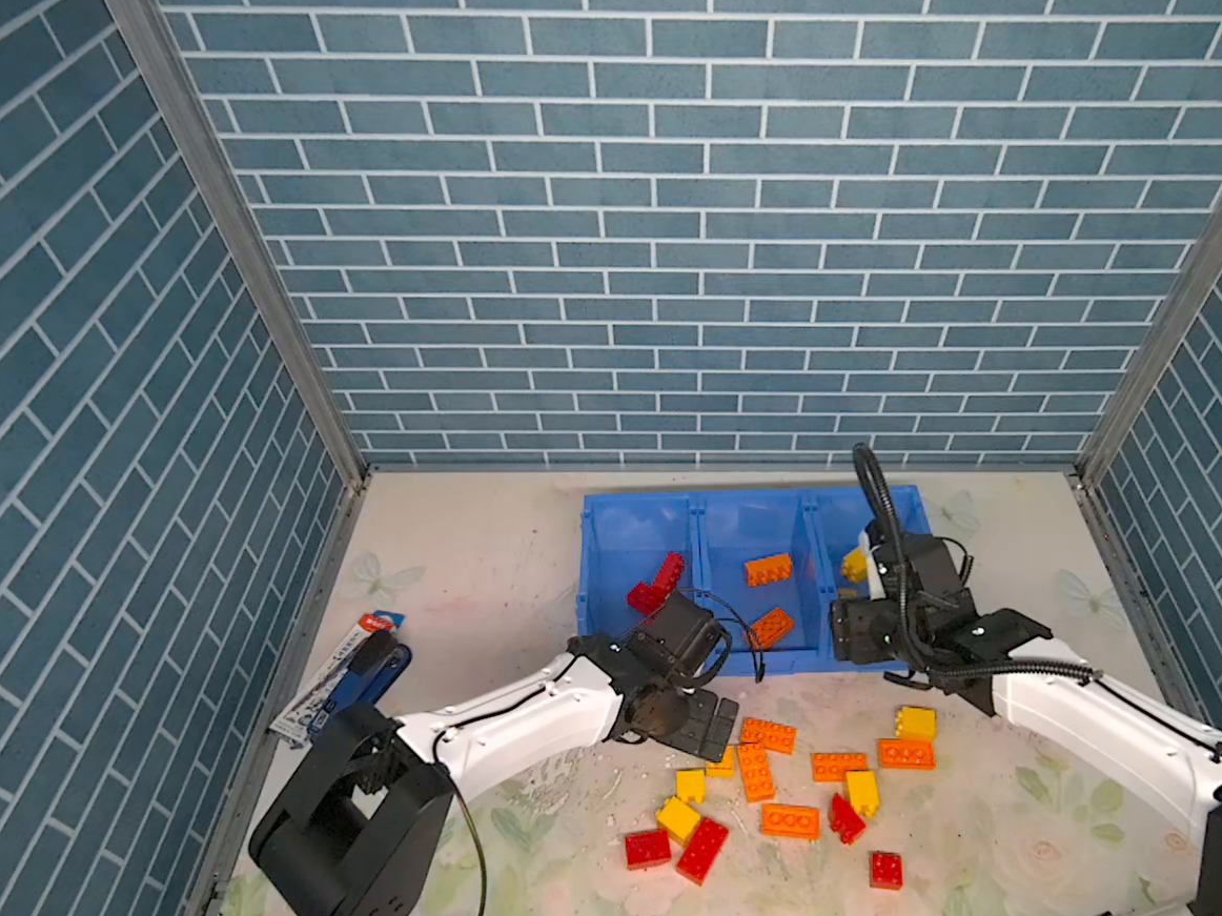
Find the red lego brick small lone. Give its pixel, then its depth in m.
(884, 871), 0.836 m
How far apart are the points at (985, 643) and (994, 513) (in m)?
0.66
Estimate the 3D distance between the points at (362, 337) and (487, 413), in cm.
20.5
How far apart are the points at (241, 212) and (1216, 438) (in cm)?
124.6
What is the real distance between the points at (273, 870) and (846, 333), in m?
0.92
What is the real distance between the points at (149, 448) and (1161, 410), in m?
1.28
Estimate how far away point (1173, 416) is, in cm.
108.7
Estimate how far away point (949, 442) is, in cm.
125.7
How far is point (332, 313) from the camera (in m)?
1.06
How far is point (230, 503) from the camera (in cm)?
94.9
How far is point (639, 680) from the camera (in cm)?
63.2
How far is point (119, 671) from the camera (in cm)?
76.4
